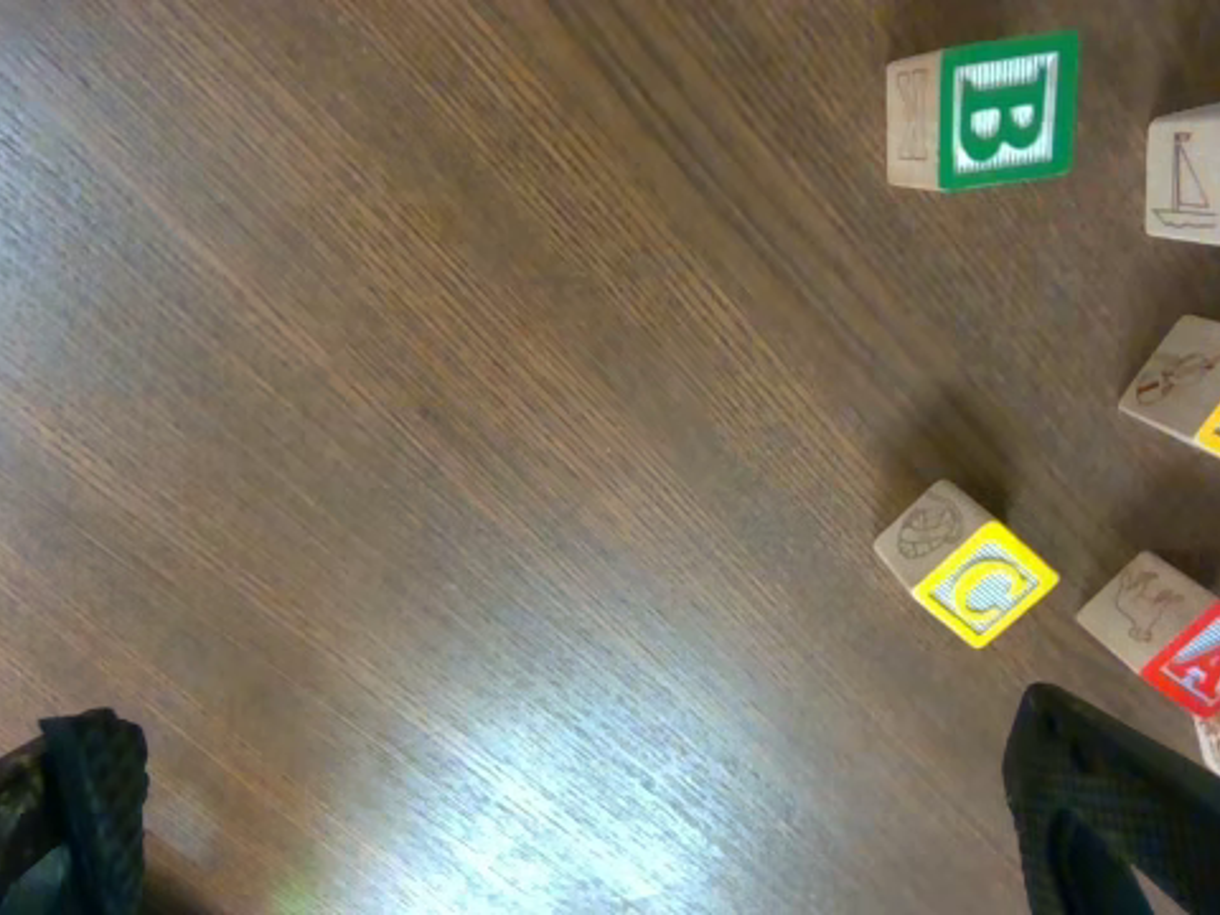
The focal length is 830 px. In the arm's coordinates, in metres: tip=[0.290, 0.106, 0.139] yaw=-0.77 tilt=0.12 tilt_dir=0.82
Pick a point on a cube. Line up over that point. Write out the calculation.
Cube: pixel (982, 97)
Going straight down, the gripper lands at: (549, 405)
Offset right in the picture ≈ 0.094 m
Offset up in the picture ≈ 0.080 m
Picture right, in the arm's axes = (cos(yaw), sin(yaw)) = (cos(-0.77), sin(-0.77)) = (0.718, -0.696)
Picture up, in the arm's axes = (-sin(yaw), cos(yaw)) = (0.696, 0.718)
Move = offset right × picture right + offset up × picture up = 0.094 × (0.718, -0.696) + 0.080 × (0.696, 0.718) = (0.123, -0.008) m
New position = tip + move = (0.290, 0.106) + (0.123, -0.008) = (0.413, 0.098) m
Length of the move = √(0.123² + (-0.008)²) = 0.123 m
Lined up before the move (within 0.02 m)? 0.123 ≥ 0.02, so no
